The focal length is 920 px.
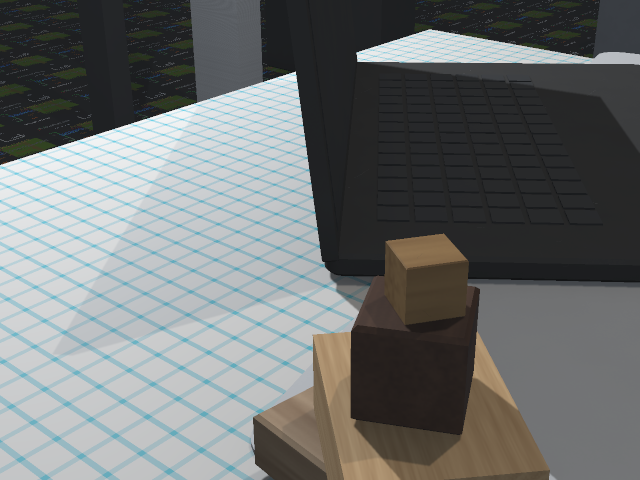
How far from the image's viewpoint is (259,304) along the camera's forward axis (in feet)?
1.358

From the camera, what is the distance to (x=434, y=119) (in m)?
0.600

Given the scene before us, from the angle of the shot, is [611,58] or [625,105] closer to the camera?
[625,105]

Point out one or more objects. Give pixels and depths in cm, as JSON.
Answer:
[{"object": "block", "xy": [412, 365], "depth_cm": 23.7}]

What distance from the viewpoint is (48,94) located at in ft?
10.093

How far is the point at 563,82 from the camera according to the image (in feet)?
2.205

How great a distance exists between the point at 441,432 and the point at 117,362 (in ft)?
0.562

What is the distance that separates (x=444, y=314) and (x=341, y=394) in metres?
0.043

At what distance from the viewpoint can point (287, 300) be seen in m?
0.417

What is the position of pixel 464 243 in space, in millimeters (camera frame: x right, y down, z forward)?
(69, 2, 436)

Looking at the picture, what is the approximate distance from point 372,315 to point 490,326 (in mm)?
161

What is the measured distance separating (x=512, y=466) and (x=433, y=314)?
0.043 metres

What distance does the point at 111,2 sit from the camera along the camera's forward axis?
7.932 feet

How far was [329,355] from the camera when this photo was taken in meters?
0.280

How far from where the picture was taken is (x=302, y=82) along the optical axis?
39.1cm

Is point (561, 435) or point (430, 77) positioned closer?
point (561, 435)

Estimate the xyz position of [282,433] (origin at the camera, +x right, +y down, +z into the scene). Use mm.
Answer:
(-12, 62, 292)

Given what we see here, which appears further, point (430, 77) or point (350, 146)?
point (430, 77)
